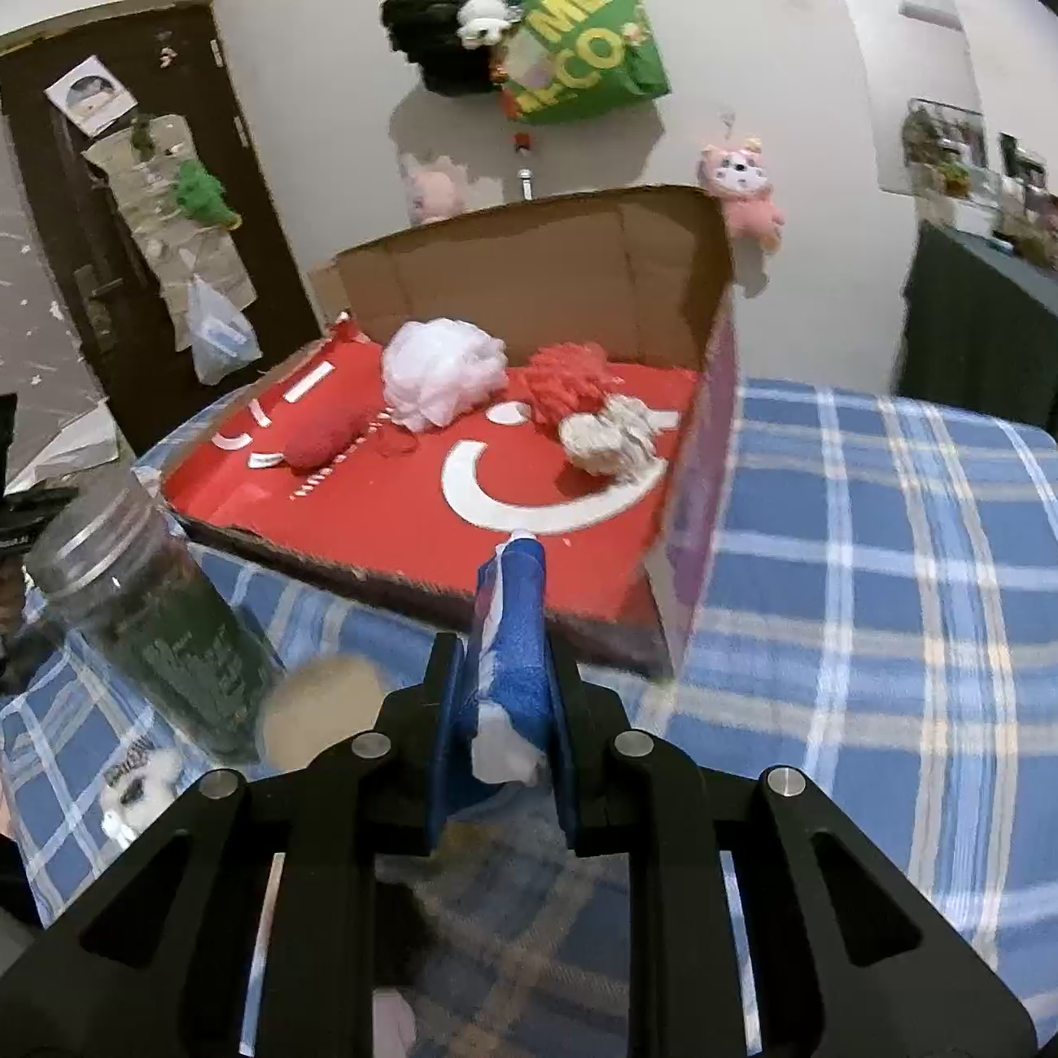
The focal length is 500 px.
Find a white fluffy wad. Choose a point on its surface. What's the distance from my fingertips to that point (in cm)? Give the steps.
Where the fingertips would meet: at (501, 657), depth ≈ 12.9 cm
White fluffy wad: at (440, 365), depth ≈ 33.0 cm
Ahead = object depth − fingertip depth = 33.0 − 12.9 = 20.1 cm
Right of the fingertips ≈ -3.9 cm
Down from the fingertips ≈ -14.1 cm
Total distance = √(ahead² + right² + down²) = √(20.1² + (-3.9)² + (-14.1)²) = 24.9 cm
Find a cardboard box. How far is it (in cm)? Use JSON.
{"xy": [630, 269], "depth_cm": 31.6}
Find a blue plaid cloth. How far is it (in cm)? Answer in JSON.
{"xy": [919, 626], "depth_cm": 14.9}
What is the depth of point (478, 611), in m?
0.121
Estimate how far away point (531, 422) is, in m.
0.340
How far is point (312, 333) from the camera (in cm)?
163.9
